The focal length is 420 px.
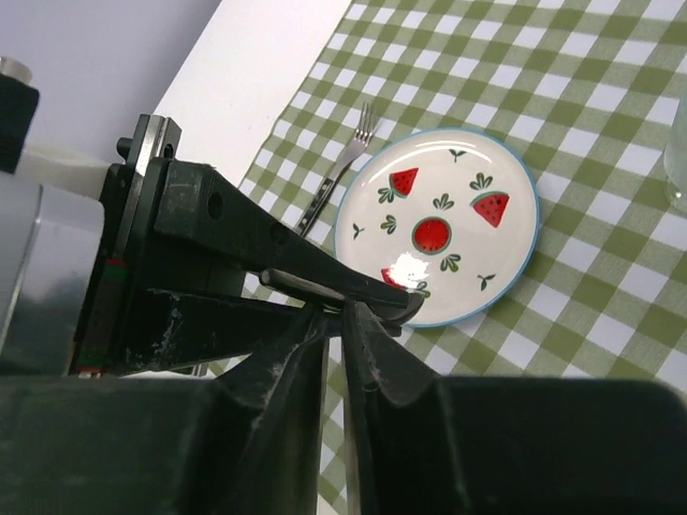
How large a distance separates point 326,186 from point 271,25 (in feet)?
1.13

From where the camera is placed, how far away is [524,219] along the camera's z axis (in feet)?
1.22

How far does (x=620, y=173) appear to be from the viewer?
35.6 cm

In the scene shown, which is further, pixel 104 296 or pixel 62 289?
pixel 104 296

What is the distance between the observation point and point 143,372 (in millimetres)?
115

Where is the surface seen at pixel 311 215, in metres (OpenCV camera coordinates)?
(-0.034, -0.046, 0.502)

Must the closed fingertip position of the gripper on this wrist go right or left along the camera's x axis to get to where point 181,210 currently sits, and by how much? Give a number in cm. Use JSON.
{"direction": "left", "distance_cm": 4.1}

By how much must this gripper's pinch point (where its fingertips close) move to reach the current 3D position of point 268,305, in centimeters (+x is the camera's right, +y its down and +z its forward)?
(-2.3, 0.0, 0.1)

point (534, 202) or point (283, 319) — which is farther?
point (534, 202)

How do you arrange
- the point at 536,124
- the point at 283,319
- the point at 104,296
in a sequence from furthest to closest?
the point at 536,124
the point at 283,319
the point at 104,296

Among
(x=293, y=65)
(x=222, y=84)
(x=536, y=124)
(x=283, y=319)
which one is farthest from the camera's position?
(x=222, y=84)

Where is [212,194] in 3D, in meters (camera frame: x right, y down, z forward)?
(-0.037, -0.017, 0.120)

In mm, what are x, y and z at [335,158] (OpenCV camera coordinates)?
(-6, -118, 518)

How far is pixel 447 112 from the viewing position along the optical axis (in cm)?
45.9

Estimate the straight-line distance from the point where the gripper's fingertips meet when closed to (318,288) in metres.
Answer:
0.01

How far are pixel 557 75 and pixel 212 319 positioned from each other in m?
0.42

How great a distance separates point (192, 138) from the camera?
0.68 metres

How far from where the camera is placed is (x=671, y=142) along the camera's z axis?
276 millimetres

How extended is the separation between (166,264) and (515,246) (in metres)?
0.32

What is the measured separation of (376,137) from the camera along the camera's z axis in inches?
19.55

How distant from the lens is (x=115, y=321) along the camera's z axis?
11.0cm

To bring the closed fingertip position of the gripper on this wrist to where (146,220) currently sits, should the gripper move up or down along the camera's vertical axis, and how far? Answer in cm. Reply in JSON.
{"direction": "up", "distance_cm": 2.8}

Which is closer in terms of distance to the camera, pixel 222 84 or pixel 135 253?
pixel 135 253

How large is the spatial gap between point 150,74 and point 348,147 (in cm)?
49.6

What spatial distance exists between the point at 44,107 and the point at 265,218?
748 mm

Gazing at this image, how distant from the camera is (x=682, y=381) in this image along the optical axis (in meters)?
0.30

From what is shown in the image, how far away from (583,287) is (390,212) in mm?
194
